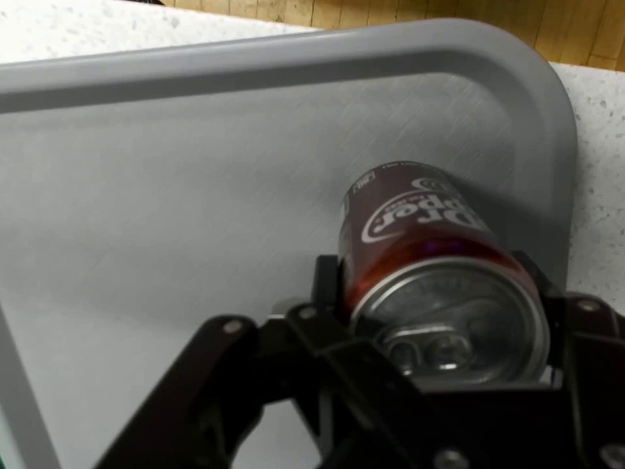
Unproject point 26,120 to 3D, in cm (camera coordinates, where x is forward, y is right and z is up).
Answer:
(22.3, -13.1, 5.2)

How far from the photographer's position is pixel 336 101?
0.678ft

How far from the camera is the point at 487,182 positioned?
8.34 inches

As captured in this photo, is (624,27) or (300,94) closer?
(300,94)

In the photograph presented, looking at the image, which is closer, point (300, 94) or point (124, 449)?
point (124, 449)

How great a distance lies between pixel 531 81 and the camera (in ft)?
0.601

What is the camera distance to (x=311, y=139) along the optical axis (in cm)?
21.4

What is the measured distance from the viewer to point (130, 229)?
0.781 ft

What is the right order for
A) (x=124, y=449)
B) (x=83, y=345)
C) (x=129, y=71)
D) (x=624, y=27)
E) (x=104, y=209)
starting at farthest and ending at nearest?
(x=624, y=27), (x=83, y=345), (x=104, y=209), (x=129, y=71), (x=124, y=449)

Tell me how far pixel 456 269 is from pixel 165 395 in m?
0.077

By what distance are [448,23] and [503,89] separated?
0.036 metres

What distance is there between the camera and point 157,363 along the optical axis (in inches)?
10.42

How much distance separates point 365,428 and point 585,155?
0.182 metres

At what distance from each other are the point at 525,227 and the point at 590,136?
48mm

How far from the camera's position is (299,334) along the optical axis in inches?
4.48

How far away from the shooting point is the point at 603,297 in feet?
0.749

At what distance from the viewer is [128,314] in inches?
10.05

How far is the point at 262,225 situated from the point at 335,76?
0.253ft

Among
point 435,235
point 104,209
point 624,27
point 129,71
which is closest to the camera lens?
point 435,235

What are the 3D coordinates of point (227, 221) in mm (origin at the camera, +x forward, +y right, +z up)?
(232, -41, 6)

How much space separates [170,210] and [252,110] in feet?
0.208

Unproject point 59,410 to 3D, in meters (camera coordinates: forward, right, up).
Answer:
(0.283, -0.146, -0.101)

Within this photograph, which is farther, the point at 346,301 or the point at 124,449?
the point at 346,301
